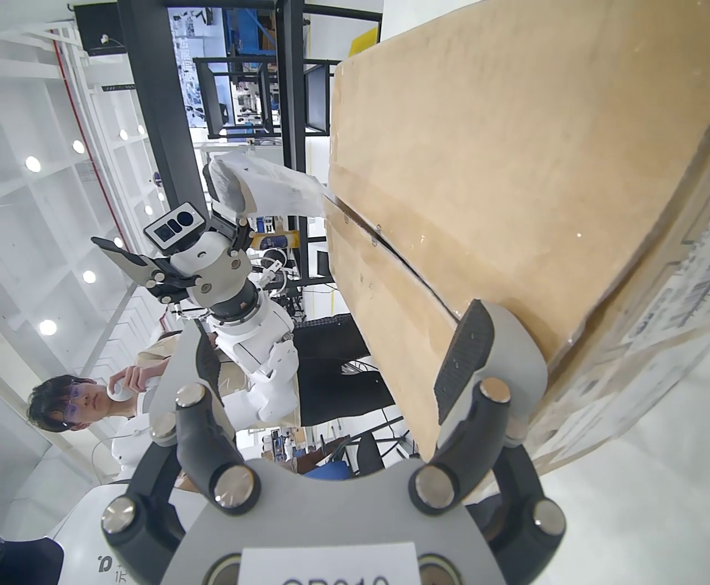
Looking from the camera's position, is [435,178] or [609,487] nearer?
[435,178]

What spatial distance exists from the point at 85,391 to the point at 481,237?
155.6cm

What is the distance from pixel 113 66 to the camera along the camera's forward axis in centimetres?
345.0

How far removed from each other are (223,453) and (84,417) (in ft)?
5.013

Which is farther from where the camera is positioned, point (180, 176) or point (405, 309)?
point (180, 176)

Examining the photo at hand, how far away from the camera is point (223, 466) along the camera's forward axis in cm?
6.2

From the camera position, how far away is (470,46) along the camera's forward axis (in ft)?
0.297

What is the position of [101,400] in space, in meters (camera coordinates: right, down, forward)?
(-1.036, 0.430, 1.096)

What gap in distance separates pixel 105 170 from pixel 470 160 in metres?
6.435

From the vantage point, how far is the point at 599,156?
62 millimetres

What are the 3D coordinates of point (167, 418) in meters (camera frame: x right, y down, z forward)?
(-0.051, 0.035, 0.076)

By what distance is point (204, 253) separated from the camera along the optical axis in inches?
10.17

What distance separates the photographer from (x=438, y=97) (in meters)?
0.108

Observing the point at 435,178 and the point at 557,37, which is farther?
the point at 435,178

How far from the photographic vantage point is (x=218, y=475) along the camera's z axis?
61 millimetres

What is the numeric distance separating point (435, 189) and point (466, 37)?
0.057m

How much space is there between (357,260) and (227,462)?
0.201 meters

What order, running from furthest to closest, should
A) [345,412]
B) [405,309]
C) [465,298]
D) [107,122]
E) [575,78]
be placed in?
[107,122]
[345,412]
[405,309]
[465,298]
[575,78]

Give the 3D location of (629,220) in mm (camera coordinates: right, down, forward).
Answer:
(67, -19, 58)

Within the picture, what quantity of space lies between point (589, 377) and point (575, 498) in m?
0.266

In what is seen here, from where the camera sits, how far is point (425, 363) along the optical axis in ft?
0.521

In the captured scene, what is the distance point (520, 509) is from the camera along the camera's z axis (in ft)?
0.207

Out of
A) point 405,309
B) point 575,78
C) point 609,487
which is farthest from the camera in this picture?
point 609,487
